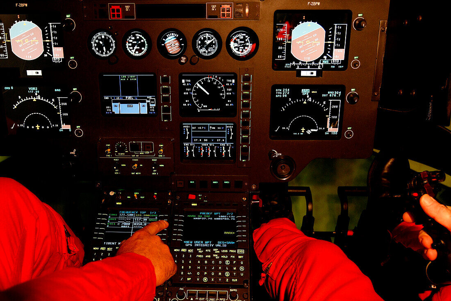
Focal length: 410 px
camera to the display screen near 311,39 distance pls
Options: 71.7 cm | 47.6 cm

71.7 cm

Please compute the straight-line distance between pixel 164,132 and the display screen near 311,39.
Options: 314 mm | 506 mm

314 mm

